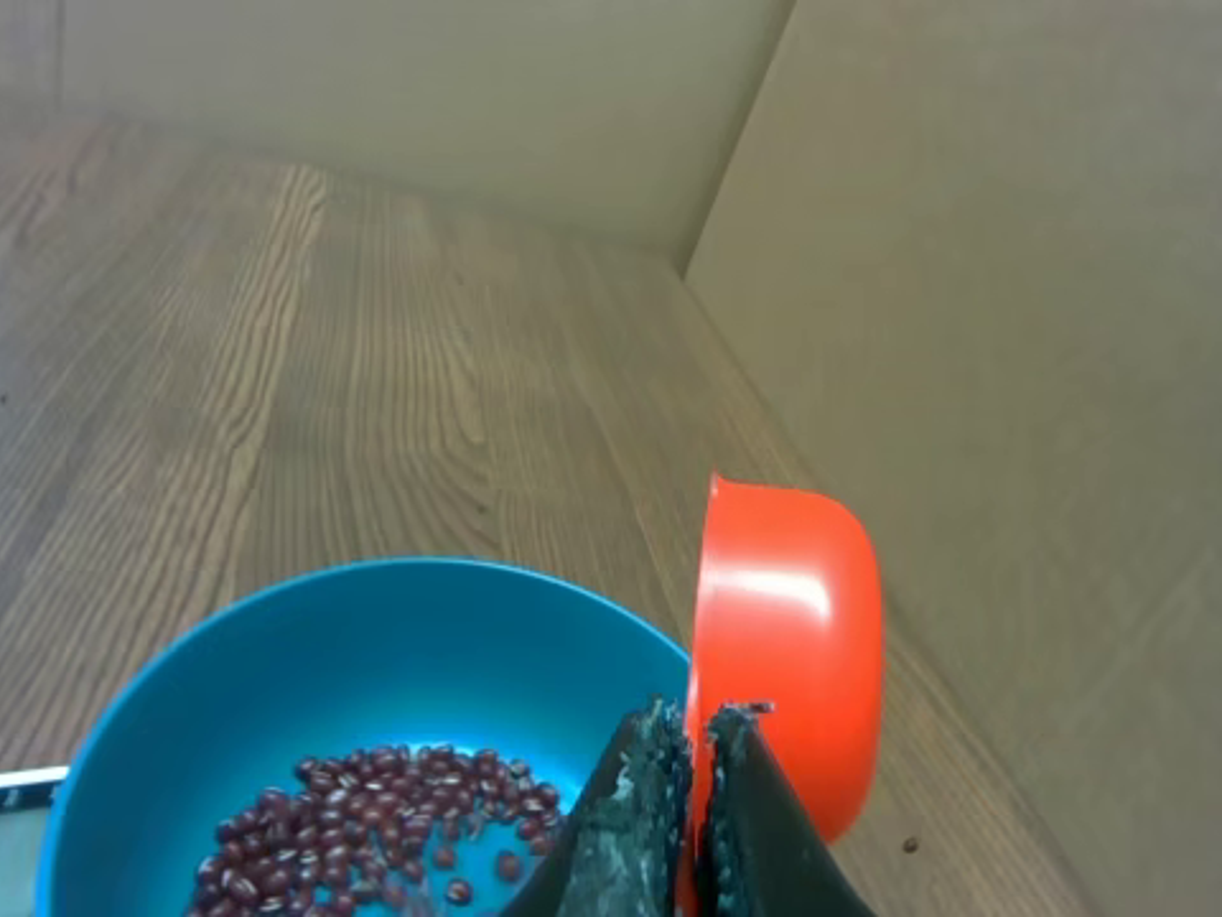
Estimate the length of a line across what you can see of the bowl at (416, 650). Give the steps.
Real size ≈ 15.5 cm
Edge pixels: (59, 795), (655, 630)
Size in the image = √((655 − 59)² + (795 − 630)²) = 618 px
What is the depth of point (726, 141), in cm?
91.1
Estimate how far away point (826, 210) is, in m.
0.700
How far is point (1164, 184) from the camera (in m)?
0.406
